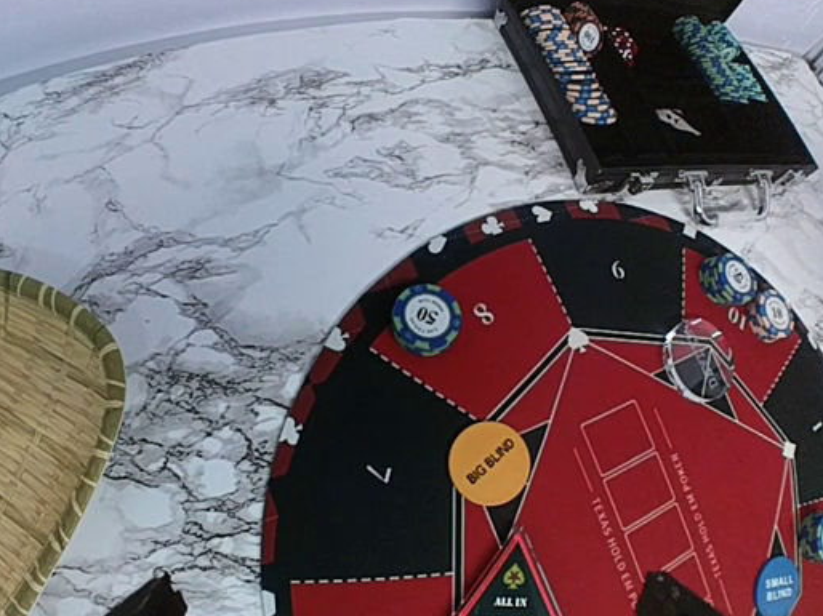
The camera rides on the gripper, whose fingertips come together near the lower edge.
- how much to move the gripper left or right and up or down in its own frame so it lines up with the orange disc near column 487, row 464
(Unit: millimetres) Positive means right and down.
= [46, 107]
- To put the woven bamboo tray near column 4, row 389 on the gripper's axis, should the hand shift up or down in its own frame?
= down
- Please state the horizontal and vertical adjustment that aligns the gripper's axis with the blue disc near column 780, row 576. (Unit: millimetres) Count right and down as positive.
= [272, 199]
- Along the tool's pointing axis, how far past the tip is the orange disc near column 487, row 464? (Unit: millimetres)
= 180
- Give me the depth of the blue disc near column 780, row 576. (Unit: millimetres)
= 300
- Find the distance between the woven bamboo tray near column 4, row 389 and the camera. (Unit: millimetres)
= 263
